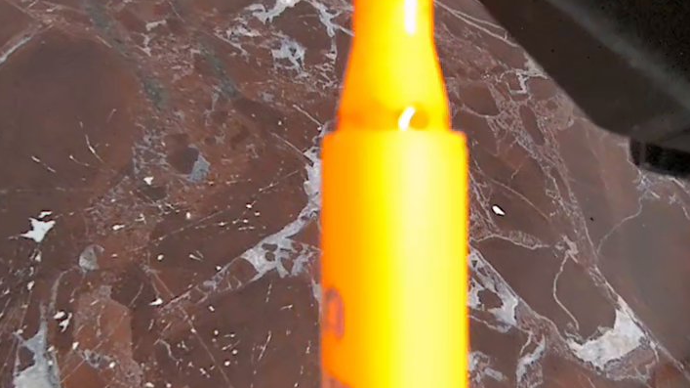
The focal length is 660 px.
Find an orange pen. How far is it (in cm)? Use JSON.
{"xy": [393, 330], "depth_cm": 6.1}
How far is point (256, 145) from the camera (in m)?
0.35
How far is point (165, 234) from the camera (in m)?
0.29
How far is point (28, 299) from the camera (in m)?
0.25
